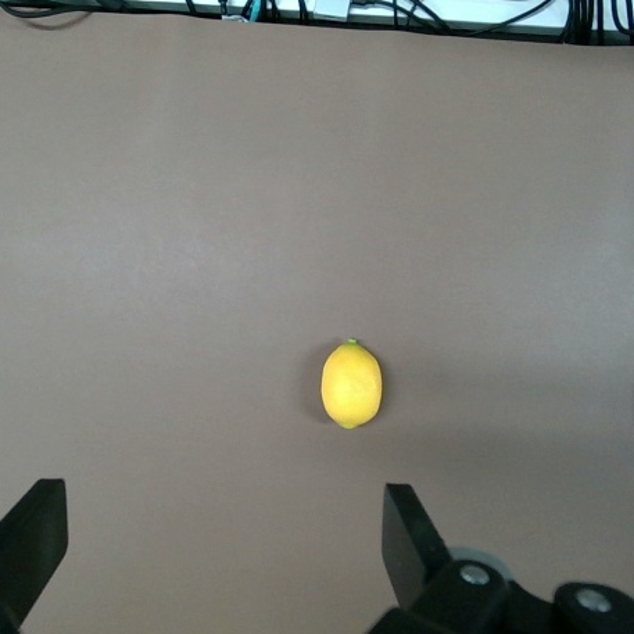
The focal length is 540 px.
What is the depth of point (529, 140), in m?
0.59
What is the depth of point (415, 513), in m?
0.13
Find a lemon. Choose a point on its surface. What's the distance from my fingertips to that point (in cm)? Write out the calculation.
Where the fingertips would meet: at (225, 510), depth ≈ 16.4 cm
Lemon: at (353, 373), depth ≈ 54.6 cm
Ahead = object depth - fingertip depth = 54.6 - 16.4 = 38.2 cm
Right of the fingertips ≈ 10.5 cm
Down from the fingertips ≈ 0.6 cm
Distance = √(ahead² + right² + down²) = √(38.2² + 10.5² + 0.6²) = 39.6 cm
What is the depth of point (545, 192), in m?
0.58
